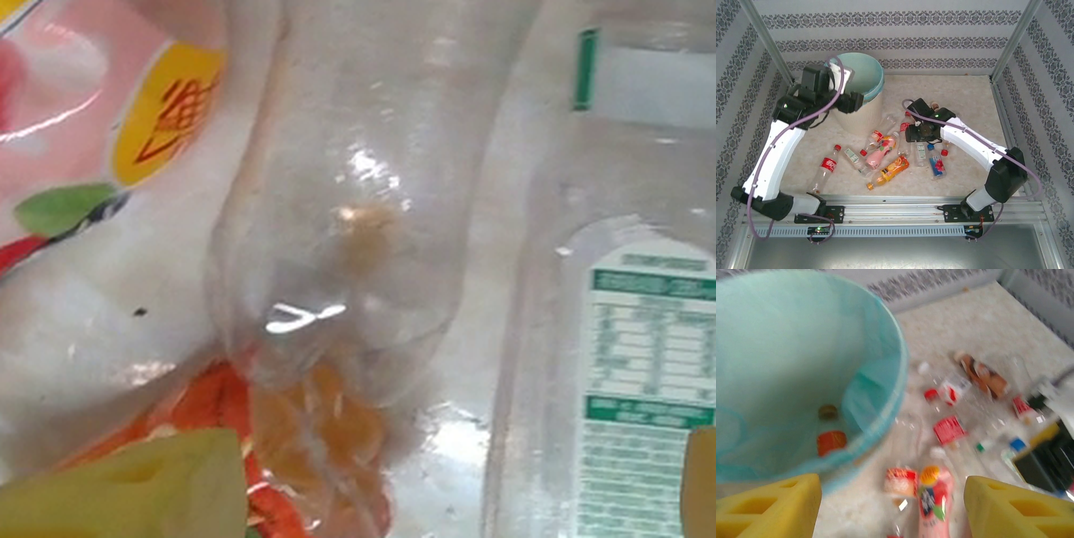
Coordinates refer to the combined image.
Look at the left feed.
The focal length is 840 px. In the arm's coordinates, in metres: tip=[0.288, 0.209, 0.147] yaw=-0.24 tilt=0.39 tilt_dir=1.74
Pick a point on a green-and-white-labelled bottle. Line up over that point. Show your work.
Green-and-white-labelled bottle: at (640, 314)
Going straight down, the gripper lands at: (526, 284)
Gap right in the picture ≈ 0.023 m
Gap up in the picture ≈ -0.005 m
Picture right, in the arm's axes = (cos(yaw), sin(yaw)) = (cos(-0.24), sin(-0.24)) = (0.971, -0.238)
Picture up, in the arm's axes = (-sin(yaw), cos(yaw)) = (0.238, 0.971)
Move = gap right × picture right + gap up × picture up = 0.023 × (0.971, -0.238) + (-0.005) × (0.238, 0.971) = (0.021, -0.010) m
Target = tip + move = (0.288, 0.209) + (0.021, -0.010) = (0.309, 0.199) m
Distance to move = √(0.021² + (-0.010)²) = 0.023 m
Already lined up (within 0.02 m)? 0.023 ≥ 0.02, so no
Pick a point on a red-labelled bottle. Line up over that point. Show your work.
Red-labelled bottle: at (397, 58)
Going straight down, the gripper lands at: (526, 284)
Gap right in the picture ≈ -0.030 m
Gap up in the picture ≈ 0.047 m
Picture right, in the arm's axes = (cos(yaw), sin(yaw)) = (cos(-0.24), sin(-0.24)) = (0.971, -0.238)
Picture up, in the arm's axes = (-sin(yaw), cos(yaw)) = (0.238, 0.971)
Move = gap right × picture right + gap up × picture up = -0.030 × (0.971, -0.238) + 0.047 × (0.238, 0.971) = (-0.018, 0.053) m
Target = tip + move = (0.288, 0.209) + (-0.018, 0.053) = (0.270, 0.262) m
Distance to move = √((-0.018)² + 0.053²) = 0.056 m
Already lined up (within 0.02 m)? 0.056 ≥ 0.02, so no
